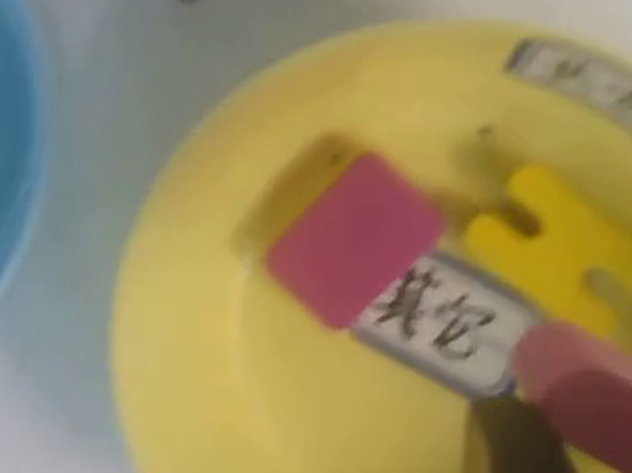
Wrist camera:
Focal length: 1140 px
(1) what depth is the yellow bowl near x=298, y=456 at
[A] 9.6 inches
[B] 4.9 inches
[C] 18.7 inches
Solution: A
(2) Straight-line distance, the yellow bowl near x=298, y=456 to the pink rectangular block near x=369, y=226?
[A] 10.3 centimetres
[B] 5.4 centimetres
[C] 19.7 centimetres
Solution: B
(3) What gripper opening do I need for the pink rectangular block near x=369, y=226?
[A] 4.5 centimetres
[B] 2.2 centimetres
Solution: B
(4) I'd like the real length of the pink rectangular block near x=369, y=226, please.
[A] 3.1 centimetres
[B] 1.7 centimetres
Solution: A
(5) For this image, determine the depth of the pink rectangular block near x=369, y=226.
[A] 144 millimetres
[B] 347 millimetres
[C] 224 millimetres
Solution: C
